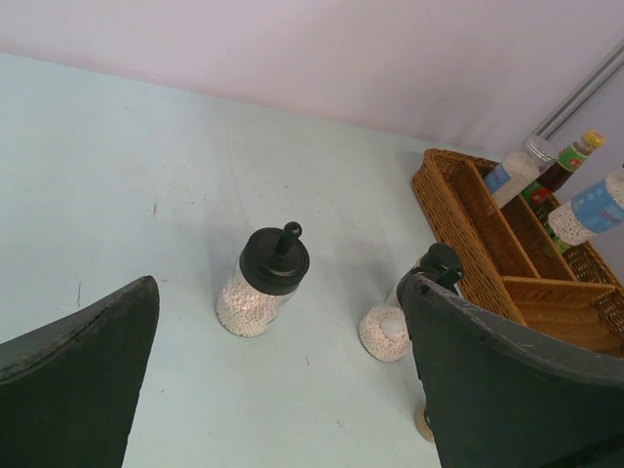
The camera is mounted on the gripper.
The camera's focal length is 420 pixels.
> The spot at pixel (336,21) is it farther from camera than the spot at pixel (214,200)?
yes
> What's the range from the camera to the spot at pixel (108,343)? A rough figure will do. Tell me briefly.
From the lens, the spot at pixel (108,343) is about 10 cm away.
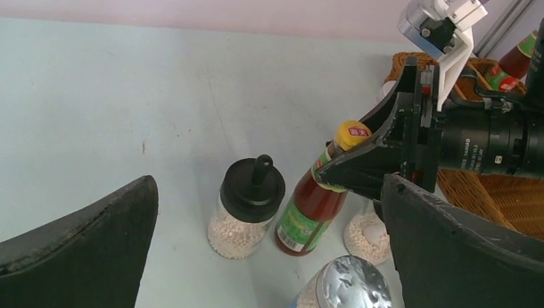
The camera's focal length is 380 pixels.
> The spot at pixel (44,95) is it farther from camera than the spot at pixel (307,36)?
no
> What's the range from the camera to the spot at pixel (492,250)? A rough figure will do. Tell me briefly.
From the lens, the spot at pixel (492,250) is about 8 cm away.
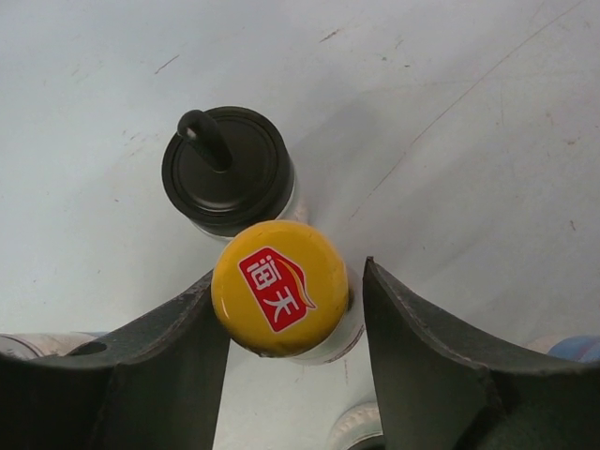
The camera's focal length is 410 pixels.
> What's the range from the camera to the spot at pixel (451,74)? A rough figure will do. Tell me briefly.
From the lens, the spot at pixel (451,74) is about 31 cm away.
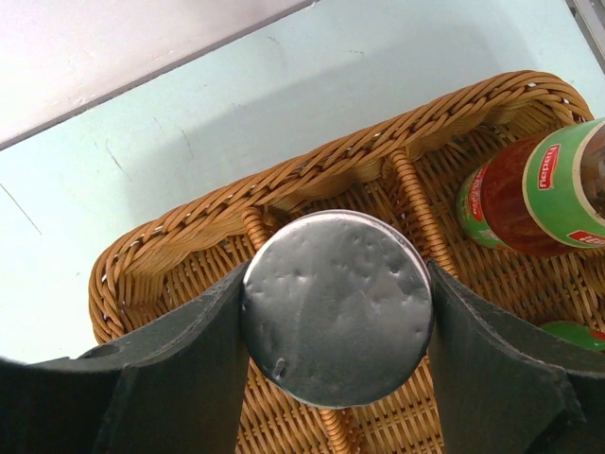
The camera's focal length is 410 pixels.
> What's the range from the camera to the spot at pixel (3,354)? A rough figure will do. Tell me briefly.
From the lens, the spot at pixel (3,354) is about 32 cm away.
